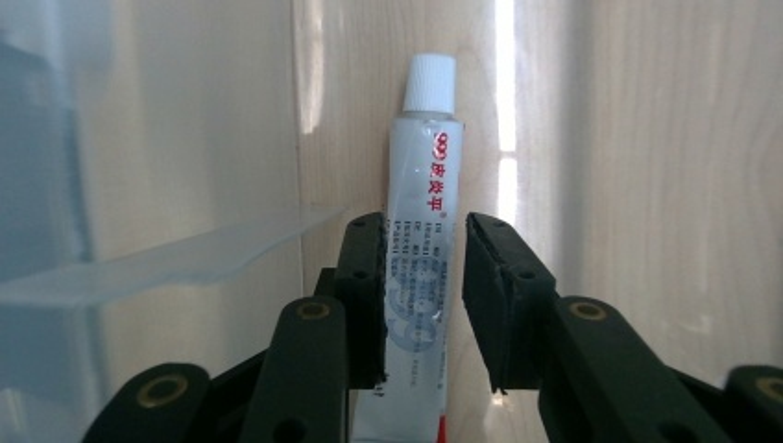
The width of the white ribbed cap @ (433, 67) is 11 millimetres.
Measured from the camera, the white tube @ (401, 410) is 100 millimetres away.
